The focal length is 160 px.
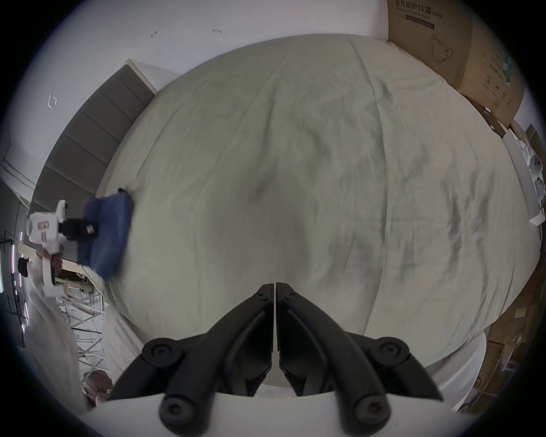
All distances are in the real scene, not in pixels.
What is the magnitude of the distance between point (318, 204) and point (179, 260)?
184 mm

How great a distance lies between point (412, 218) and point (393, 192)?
1.42 inches

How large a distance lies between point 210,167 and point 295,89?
21.4cm

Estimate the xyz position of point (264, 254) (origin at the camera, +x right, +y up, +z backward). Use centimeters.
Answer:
(-0.8, -3.6, -16.0)

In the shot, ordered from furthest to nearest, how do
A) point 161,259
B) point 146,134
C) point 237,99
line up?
point 146,134, point 237,99, point 161,259

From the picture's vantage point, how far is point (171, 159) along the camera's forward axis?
26.1 cm

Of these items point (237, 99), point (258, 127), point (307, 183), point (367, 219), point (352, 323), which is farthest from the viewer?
point (237, 99)

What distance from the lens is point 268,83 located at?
0.871 ft

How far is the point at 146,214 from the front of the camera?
0.765 feet

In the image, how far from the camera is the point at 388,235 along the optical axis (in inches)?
5.21

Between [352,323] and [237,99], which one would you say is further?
[237,99]

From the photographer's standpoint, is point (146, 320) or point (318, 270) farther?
point (146, 320)

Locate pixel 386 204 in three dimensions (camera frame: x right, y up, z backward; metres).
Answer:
(0.118, 0.015, -0.141)

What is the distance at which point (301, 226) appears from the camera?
0.16 meters

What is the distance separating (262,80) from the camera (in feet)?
0.91

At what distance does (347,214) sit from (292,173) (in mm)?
77

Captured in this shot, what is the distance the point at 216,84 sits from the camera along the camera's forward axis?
339mm

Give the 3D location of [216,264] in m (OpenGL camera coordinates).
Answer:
(-0.063, -0.051, -0.170)

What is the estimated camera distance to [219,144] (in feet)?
0.76

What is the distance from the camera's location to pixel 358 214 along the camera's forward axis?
0.15m

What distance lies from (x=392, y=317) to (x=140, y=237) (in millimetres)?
372

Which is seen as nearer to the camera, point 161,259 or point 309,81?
point 161,259

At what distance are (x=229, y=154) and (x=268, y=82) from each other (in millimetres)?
215
